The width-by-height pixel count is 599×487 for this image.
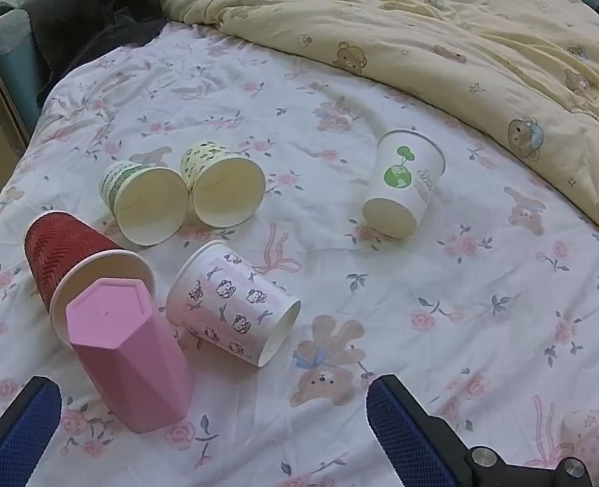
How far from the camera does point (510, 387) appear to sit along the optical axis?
0.736 feet

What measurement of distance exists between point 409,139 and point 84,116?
0.485 metres

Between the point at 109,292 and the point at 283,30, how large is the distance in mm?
587

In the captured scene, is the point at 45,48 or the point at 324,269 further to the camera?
the point at 45,48

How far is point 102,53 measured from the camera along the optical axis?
0.692 m

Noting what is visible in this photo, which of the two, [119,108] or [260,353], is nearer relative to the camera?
[260,353]

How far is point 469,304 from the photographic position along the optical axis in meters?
0.282

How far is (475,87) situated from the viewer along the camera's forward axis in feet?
1.345

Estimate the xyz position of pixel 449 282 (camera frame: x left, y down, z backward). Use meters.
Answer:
(-0.130, 0.030, -0.299)

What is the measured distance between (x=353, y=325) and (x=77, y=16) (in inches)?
37.18

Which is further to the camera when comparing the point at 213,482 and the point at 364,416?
the point at 364,416

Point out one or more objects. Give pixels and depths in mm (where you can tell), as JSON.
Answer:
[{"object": "kitten-print cup", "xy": [232, 319], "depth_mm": 224}, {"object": "cream bear-print duvet", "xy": [501, 52]}, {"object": "bed", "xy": [501, 331], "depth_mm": 260}, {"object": "pink faceted cup", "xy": [132, 355], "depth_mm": 168}]

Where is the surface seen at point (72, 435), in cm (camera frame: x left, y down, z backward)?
(15.0, 13.2, -19.6)

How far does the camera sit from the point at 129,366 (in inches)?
6.62

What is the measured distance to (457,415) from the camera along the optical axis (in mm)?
215

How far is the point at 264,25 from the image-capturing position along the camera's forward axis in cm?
62.0

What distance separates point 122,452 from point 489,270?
0.324 m

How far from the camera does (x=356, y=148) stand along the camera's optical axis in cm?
42.9
